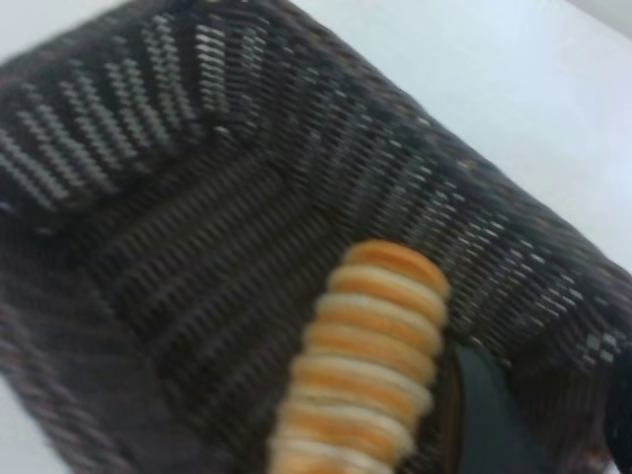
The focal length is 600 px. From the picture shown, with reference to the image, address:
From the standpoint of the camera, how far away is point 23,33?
0.412 metres

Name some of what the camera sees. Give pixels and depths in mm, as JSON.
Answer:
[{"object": "basket", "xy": [197, 197], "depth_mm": 346}, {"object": "bread", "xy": [365, 366], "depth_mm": 254}]

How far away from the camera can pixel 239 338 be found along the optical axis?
1.014 ft

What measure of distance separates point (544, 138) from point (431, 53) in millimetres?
101

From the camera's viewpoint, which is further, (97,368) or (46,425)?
(97,368)

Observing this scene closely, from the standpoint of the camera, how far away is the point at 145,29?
283 millimetres

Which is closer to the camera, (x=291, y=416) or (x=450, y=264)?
(x=291, y=416)

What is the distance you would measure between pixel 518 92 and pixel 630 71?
0.088 meters

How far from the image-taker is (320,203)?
0.338m

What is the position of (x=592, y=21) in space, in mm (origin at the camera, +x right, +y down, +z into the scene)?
(211, -166, 454)

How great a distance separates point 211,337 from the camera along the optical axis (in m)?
0.308

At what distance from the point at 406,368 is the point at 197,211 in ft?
0.500

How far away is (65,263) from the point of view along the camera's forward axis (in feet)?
1.034

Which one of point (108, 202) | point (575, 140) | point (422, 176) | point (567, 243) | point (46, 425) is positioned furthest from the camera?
point (575, 140)

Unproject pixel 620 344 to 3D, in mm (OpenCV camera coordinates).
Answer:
(116, 38, 226)

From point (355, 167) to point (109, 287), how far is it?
0.464 feet

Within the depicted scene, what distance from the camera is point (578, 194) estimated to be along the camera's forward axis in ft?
1.241

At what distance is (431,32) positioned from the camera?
17.40 inches
